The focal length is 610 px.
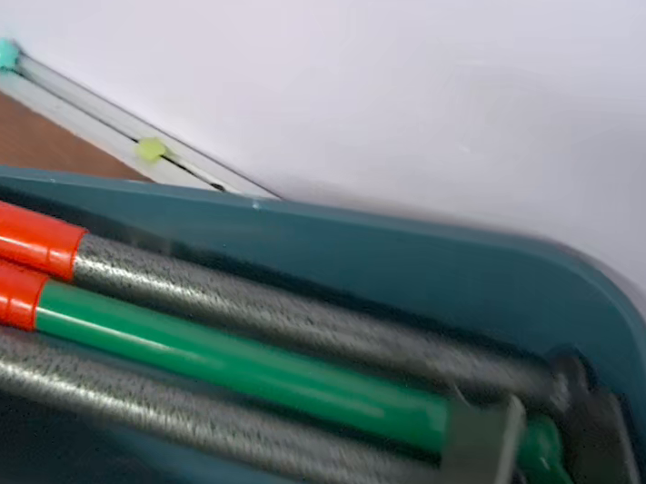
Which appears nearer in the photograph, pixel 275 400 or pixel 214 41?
pixel 275 400

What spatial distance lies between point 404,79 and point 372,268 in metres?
0.078

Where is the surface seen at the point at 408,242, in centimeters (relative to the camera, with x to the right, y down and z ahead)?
(3.4, 0.1, 27.2)

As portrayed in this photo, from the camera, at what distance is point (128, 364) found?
234mm

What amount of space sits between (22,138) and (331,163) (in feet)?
0.760

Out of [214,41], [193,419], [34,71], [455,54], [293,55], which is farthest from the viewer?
[34,71]

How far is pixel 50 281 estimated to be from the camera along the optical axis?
0.240 m

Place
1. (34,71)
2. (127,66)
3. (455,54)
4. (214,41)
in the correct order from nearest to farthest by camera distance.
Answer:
(455,54)
(214,41)
(127,66)
(34,71)

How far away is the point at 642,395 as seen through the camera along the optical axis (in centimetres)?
25.3

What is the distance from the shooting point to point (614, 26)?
0.227 meters

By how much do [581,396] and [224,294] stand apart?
0.151 m

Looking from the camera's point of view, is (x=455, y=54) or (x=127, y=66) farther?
(x=127, y=66)

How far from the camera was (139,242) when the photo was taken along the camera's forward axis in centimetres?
28.2

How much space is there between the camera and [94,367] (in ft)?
0.744

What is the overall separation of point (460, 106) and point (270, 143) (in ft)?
0.387

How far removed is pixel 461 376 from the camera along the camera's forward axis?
0.871 ft

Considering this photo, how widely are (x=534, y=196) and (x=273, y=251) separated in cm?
11.4

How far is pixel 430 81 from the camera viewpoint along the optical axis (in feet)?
0.905

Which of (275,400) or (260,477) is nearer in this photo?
(275,400)

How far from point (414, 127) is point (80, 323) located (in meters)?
0.170

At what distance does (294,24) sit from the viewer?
29.7 centimetres

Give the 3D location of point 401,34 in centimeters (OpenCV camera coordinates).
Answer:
(3.0, -7.9, 27.0)

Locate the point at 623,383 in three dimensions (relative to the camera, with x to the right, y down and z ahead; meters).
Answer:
(0.117, 0.054, 0.263)
